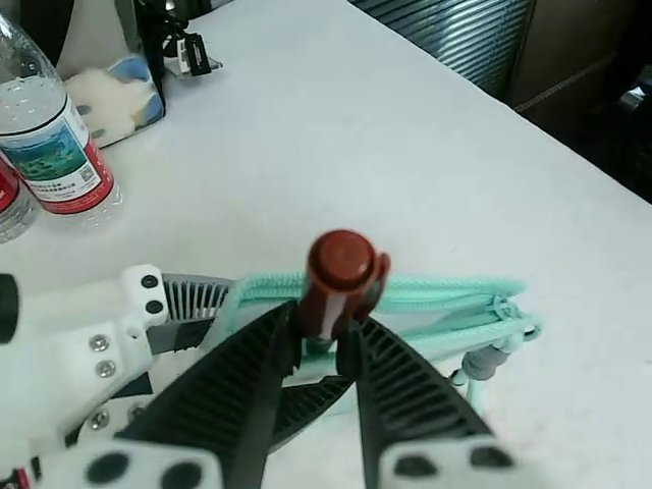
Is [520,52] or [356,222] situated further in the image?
[520,52]

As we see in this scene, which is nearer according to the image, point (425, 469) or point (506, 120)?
point (425, 469)

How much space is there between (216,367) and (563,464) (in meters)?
0.327

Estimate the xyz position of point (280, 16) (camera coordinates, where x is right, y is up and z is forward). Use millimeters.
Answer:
(-51, 284, 599)

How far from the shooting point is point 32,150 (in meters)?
0.320

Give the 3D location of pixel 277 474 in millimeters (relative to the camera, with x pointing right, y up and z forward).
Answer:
(-29, -159, 313)

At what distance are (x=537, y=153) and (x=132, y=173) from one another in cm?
41.0

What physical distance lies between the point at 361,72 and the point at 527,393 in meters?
0.385

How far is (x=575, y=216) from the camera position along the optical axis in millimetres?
448

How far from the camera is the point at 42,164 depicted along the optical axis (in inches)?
13.05

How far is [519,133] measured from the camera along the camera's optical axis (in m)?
0.504

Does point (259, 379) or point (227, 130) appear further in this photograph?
point (227, 130)

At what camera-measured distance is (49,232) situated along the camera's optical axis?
0.398 m

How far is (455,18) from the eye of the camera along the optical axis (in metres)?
0.891

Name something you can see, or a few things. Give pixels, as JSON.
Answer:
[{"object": "red-capped marker", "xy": [341, 267]}]

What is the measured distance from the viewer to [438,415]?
9.1 centimetres

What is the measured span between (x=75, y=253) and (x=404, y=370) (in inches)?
14.25

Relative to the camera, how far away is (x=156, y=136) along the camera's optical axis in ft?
1.536
